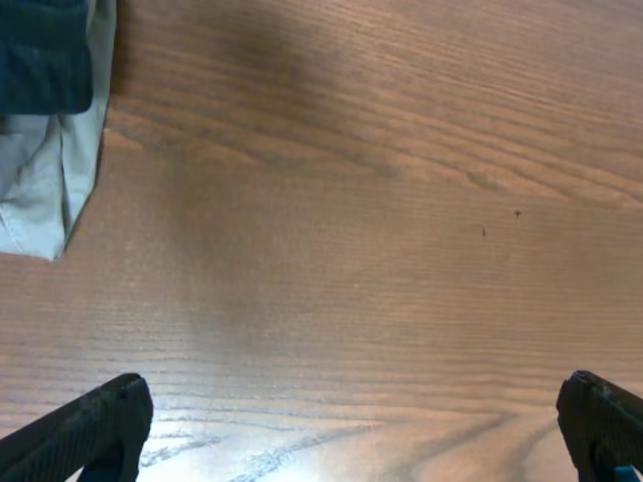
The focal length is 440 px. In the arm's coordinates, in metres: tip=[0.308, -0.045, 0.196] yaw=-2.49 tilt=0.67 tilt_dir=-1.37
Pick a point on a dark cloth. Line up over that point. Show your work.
Dark cloth: pixel (7, 48)
Going straight down, the gripper lands at: (251, 331)
Gap right in the image: about -0.118 m
Gap up in the image: about 0.127 m
Image right, in the arm's axes = (cos(yaw), sin(yaw)) = (cos(-2.49), sin(-2.49)) = (-0.795, -0.606)
Image up, in the arm's axes = (-sin(yaw), cos(yaw)) = (0.606, -0.795)
Move = gap right * image right + gap up * image up = -0.118 * (-0.795, -0.606) + 0.127 * (0.606, -0.795) = (0.171, -0.029) m
Target = tip + move = (0.308, -0.045) + (0.171, -0.029) = (0.479, -0.074) m
Length of the move = sqrt(0.171^2 + (-0.029)^2) = 0.173 m
Lined up before the move (within 0.02 m)? 0.173 >= 0.02, so no
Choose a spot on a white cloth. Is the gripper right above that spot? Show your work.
White cloth: pixel (27, 228)
Going straight down, the gripper lands at: (251, 331)
Gap right in the image: about -0.123 m
Gap up in the image: about 0.058 m
Image right, in the arm's axes = (cos(yaw), sin(yaw)) = (cos(-2.49), sin(-2.49)) = (-0.795, -0.606)
Image up, in the arm's axes = (-sin(yaw), cos(yaw)) = (0.606, -0.795)
Move = gap right * image right + gap up * image up = -0.123 * (-0.795, -0.606) + 0.058 * (0.606, -0.795) = (0.133, 0.028) m
Target = tip + move = (0.308, -0.045) + (0.133, 0.028) = (0.441, -0.017) m
Length of the move = sqrt(0.133^2 + 0.028^2) = 0.136 m
Lined up (within 0.02 m)? 0.136 >= 0.02, so no
